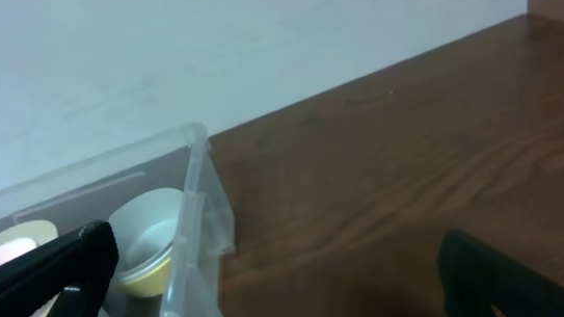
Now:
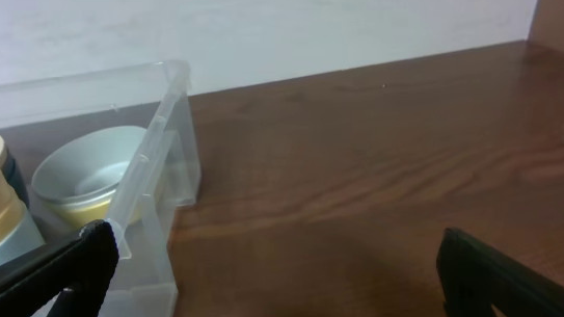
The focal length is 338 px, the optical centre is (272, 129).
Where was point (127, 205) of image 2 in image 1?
[179, 288]
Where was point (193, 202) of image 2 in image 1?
[233, 248]
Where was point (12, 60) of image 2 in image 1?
[45, 139]
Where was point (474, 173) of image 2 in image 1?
[494, 172]
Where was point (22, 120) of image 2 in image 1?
[66, 201]
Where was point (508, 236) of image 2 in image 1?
[537, 236]
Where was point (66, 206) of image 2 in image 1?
[122, 279]
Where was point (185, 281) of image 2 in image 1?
out of view
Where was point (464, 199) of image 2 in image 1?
[488, 202]
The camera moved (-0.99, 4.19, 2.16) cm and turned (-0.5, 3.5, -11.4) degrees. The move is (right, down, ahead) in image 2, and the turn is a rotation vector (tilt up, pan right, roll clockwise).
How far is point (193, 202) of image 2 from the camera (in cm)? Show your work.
Match in image 1: (233, 248)
Lens distortion: small
Corrected for the turn = (233, 248) rotated by (0.5, -3.5, 11.4) degrees = (189, 234)
Shift in y = 234 - 202 = 32 px
Pixels from centre = 234 - 129 = 105 px
Depth = (focal length * move down - pixels from centre * move ahead) / shift = (338 * 4.19 - 105 * 2.16) / 32 = (1416.22 - 226.8) / 32 = 1189.42 / 32 = 37.2 cm
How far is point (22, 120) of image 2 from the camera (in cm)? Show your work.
Match in image 1: (66, 201)
Lens distortion: small
Corrected for the turn = (66, 201) rotated by (0.5, -3.5, 11.4) degrees = (26, 155)
Shift in y = 155 - 120 = 35 px
Pixels from centre = 155 - 129 = 26 px
Depth = (focal length * move down - pixels from centre * move ahead) / shift = (338 * 4.19 - 26 * 2.16) / 35 = (1416.22 - 56.16) / 35 = 1360.06 / 35 = 38.9 cm
